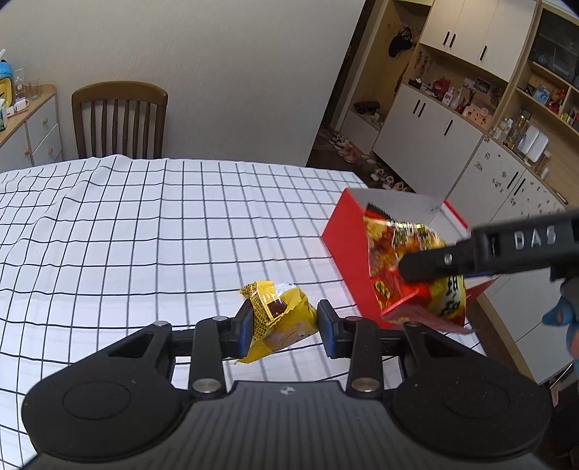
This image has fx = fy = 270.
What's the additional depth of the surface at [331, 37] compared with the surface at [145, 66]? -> 0.157 meters
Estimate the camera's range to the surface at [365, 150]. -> 2.661 meters
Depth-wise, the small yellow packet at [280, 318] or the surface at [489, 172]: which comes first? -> the small yellow packet at [280, 318]
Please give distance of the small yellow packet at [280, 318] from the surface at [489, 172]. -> 2.022 meters
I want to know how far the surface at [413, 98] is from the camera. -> 1.967 meters
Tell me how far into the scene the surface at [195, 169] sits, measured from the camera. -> 0.512 meters
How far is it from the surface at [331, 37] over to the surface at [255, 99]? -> 0.465 meters
